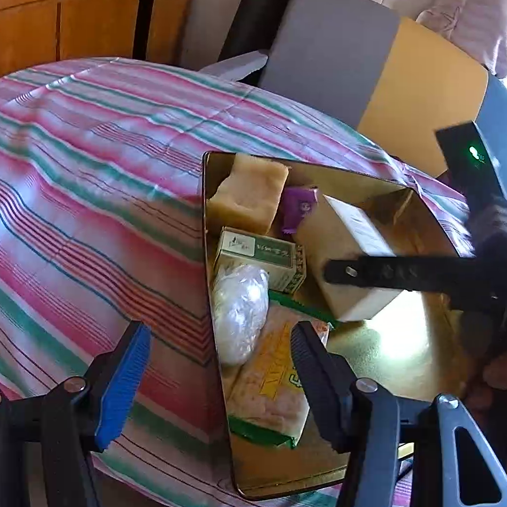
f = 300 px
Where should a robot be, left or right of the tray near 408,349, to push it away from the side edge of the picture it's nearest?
right
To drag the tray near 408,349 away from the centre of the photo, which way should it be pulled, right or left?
right
